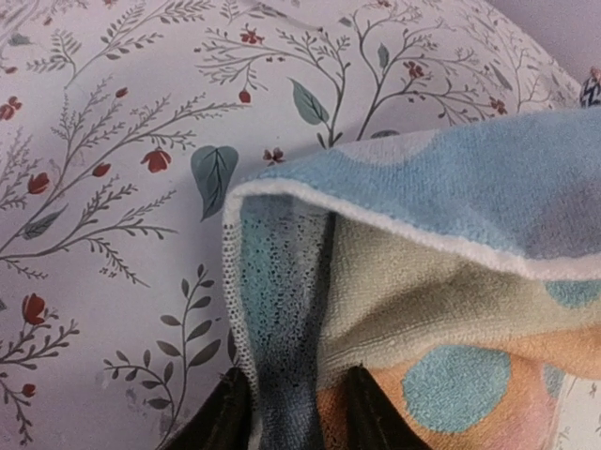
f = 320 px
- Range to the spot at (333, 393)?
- about 0.093 m
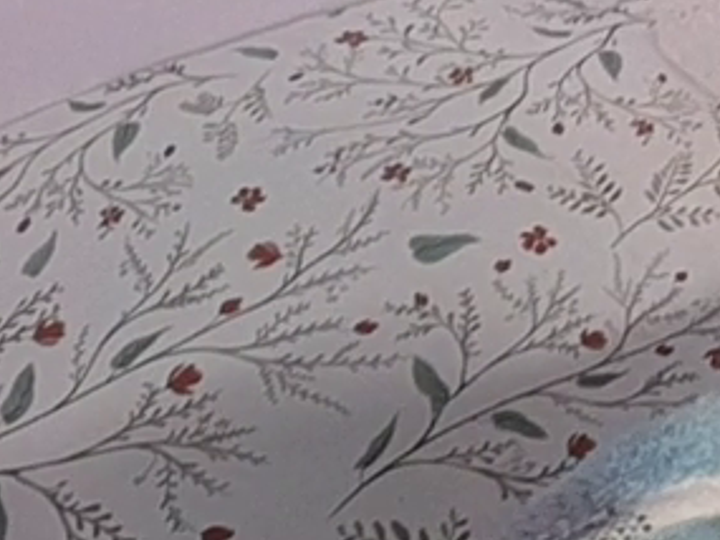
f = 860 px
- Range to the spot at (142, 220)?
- about 0.421 m
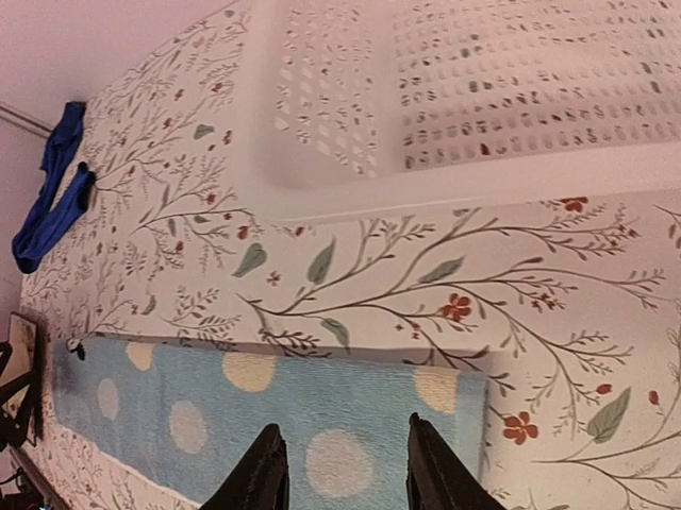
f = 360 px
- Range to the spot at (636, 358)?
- about 0.139 m
